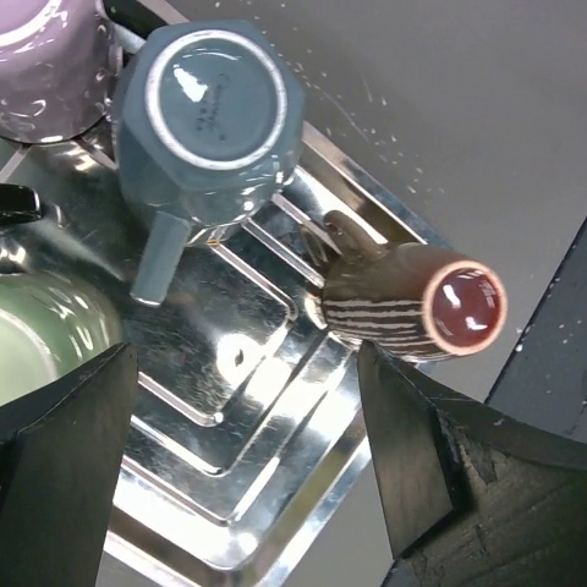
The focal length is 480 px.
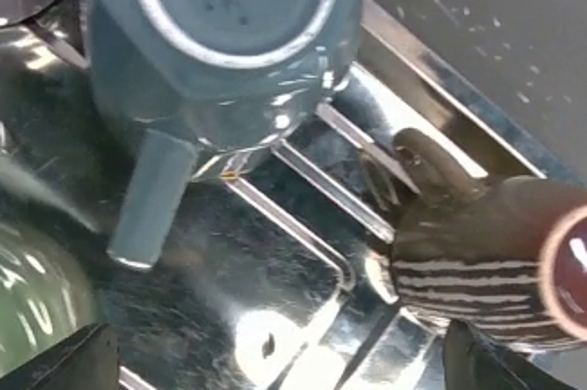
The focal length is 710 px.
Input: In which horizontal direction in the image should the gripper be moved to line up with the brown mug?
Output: right
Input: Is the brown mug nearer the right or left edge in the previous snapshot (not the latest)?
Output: right
